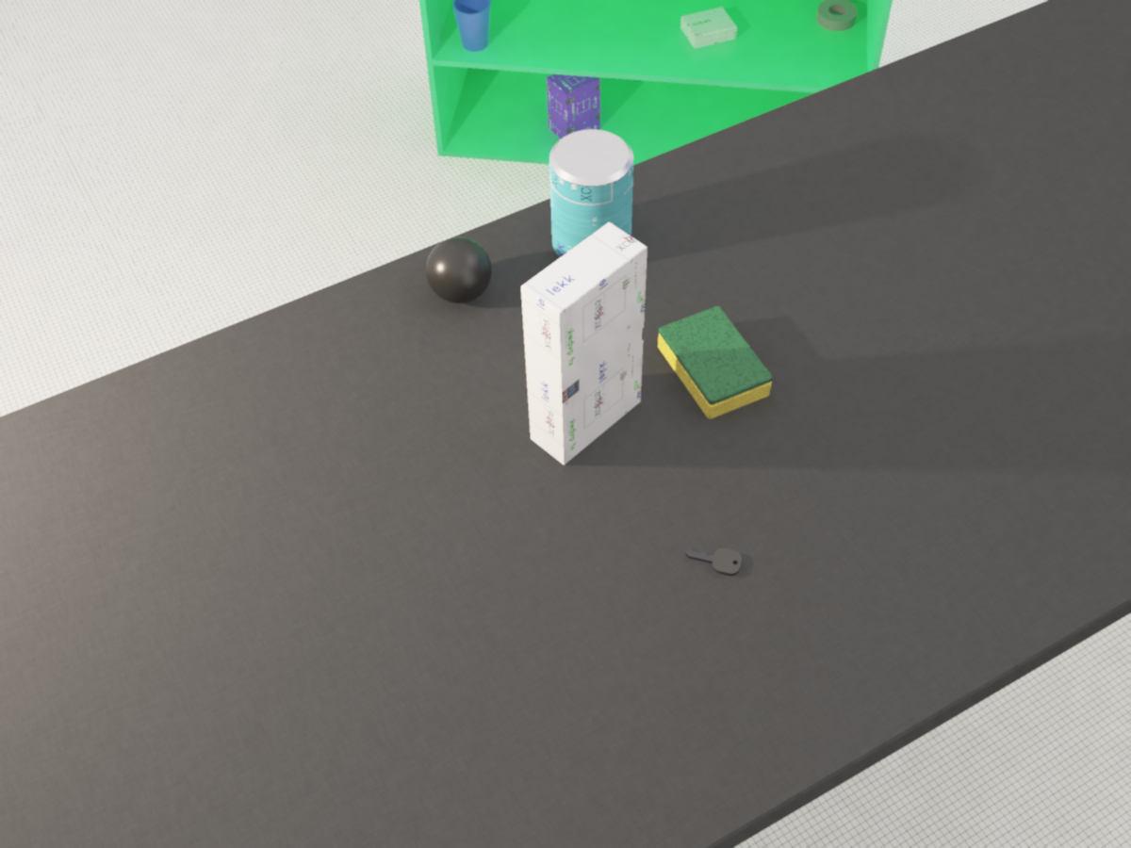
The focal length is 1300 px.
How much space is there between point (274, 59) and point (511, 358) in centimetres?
169.3

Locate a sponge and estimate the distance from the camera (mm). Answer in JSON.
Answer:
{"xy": [714, 362], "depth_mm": 1107}

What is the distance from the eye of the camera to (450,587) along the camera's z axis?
1.005 meters

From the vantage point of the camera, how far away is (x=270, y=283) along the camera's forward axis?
2226 millimetres

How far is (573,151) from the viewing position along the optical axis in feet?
3.771

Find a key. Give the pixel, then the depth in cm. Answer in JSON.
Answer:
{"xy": [720, 561], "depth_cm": 101.1}

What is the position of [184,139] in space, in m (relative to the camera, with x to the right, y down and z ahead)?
(-0.719, -0.536, 2.461)

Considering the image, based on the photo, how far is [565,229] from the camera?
1180mm

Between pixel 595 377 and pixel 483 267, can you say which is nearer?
pixel 595 377

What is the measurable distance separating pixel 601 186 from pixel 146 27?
189.1 centimetres

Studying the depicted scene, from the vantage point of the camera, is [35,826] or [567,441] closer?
[35,826]

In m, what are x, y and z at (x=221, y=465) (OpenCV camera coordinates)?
(-0.286, 0.035, 1.081)

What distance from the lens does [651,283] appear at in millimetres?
1201

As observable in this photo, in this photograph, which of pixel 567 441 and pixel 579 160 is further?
pixel 579 160

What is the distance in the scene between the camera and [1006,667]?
955mm

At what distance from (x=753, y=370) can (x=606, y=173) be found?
0.214 metres

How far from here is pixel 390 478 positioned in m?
1.070

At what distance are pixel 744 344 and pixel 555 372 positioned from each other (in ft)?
0.688

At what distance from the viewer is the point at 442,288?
1.155m
